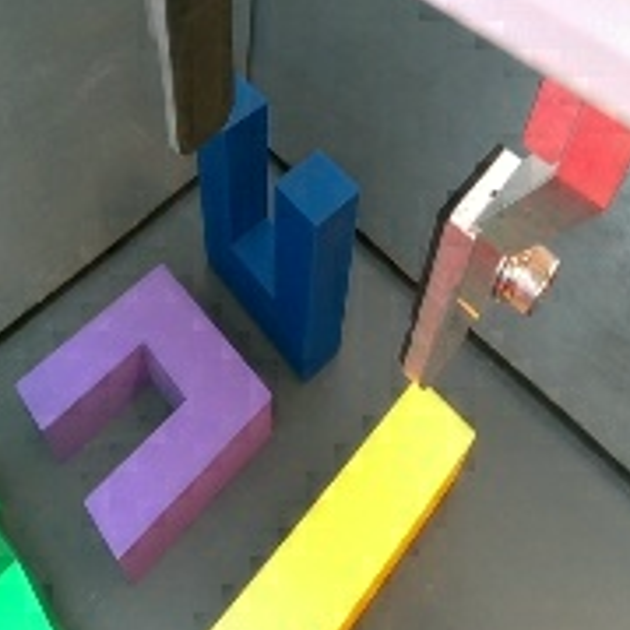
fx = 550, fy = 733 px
checking depth order, the surface at (424, 198) or the surface at (540, 501) nearer the camera? Answer: The surface at (540, 501)
checking depth order, the blue two-pronged block seen at (304, 286) or the surface at (75, 325) nearer the camera? Answer: The blue two-pronged block seen at (304, 286)
checking depth order, the surface at (501, 230) or the surface at (311, 212) nearer the camera? Answer: The surface at (501, 230)
I want to know how far the surface at (547, 357) is from the camera. No need to be exact. Spell it out. Answer: Three hundred forty-two millimetres
